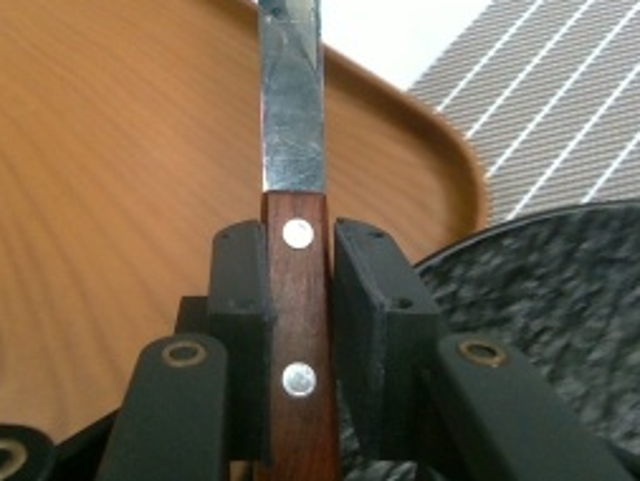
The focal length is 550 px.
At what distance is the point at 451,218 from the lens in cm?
16.5

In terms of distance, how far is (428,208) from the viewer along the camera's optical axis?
0.168 meters

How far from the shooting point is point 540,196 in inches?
6.82

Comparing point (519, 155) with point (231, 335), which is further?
point (519, 155)

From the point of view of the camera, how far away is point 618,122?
0.593 ft

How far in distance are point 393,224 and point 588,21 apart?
100 millimetres

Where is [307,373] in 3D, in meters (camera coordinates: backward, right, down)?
(-0.087, -0.002, 0.021)

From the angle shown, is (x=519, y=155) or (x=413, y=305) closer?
(x=413, y=305)

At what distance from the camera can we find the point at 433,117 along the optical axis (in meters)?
0.166

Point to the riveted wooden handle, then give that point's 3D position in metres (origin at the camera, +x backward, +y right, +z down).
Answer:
(294, 350), at (-0.089, -0.004, 0.018)

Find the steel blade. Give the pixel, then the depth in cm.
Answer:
[292,72], 10.8 cm

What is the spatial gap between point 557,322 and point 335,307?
0.073m

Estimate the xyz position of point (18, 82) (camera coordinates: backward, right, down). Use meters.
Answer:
(-0.191, -0.112, -0.059)

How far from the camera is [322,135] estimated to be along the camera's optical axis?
10.3 cm

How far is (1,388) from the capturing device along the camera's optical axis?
0.496ft

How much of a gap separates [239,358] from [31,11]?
19.6 cm

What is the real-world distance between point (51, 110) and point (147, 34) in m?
0.045

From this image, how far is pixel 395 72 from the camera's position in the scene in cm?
19.1

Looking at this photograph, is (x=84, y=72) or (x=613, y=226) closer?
(x=613, y=226)
